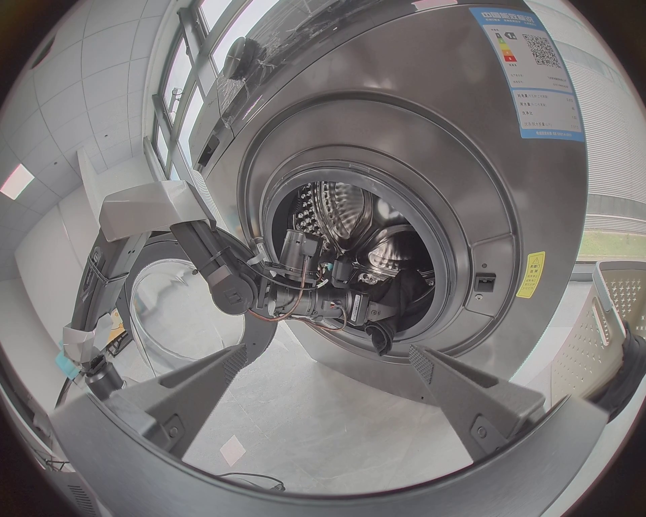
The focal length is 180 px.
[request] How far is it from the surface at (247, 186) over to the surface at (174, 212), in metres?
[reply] 0.143 m
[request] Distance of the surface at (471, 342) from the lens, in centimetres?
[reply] 18.3 cm
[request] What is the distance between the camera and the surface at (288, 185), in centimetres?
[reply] 22.3 cm
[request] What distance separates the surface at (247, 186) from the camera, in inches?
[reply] 10.8 in
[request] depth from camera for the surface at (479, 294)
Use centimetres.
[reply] 15.3 cm
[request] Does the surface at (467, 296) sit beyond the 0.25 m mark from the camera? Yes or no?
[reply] no
